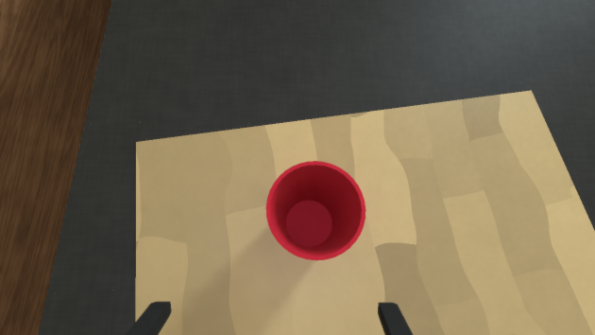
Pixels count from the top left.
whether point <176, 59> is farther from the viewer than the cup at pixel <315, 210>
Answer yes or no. yes
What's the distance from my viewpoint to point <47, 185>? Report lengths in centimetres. 62.9 centimetres
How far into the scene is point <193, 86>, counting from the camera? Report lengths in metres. 0.330 metres
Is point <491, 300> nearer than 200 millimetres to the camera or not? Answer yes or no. no
